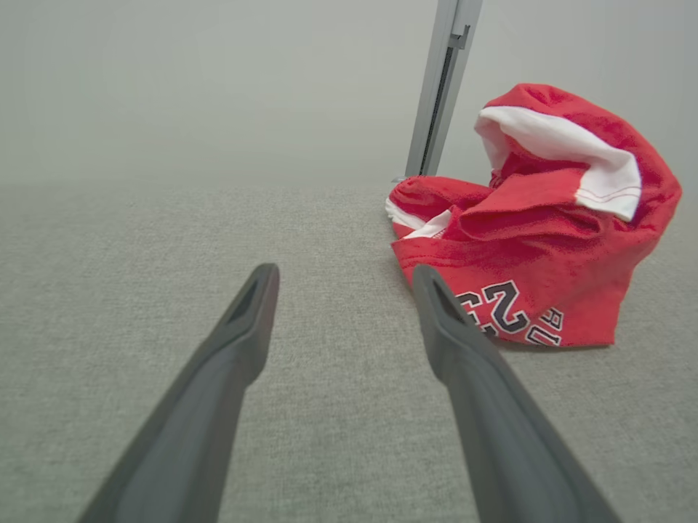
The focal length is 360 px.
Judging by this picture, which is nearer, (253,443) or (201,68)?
(253,443)

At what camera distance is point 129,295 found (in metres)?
0.21

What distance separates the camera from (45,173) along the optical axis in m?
0.61

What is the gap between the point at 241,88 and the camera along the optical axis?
1.835 feet

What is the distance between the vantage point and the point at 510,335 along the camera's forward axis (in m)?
0.18

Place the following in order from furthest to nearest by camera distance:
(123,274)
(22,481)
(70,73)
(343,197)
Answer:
(70,73) > (343,197) > (123,274) > (22,481)

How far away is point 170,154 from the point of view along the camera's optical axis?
612mm

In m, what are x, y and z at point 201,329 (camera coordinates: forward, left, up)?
(0.192, 0.078, -0.036)

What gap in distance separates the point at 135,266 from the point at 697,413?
331mm

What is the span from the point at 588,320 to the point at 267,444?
0.18 metres

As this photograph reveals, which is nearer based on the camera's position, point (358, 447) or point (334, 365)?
point (358, 447)

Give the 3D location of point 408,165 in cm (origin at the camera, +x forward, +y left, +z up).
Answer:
(67.0, -11.4, 18.3)

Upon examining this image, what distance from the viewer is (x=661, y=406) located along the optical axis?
0.17m

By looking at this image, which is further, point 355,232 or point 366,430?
point 355,232

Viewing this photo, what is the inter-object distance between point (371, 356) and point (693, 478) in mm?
154

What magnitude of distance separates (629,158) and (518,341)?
106 mm

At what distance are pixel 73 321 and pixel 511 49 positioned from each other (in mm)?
679

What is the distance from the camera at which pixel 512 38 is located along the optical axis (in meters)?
0.55

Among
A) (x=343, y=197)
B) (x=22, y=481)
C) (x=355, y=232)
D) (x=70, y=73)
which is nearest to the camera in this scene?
(x=22, y=481)

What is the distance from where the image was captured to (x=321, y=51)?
1.773ft

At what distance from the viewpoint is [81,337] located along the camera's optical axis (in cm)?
18.4

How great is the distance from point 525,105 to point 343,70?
427 millimetres

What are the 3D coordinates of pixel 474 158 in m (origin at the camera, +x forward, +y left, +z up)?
(0.675, -0.244, 0.200)
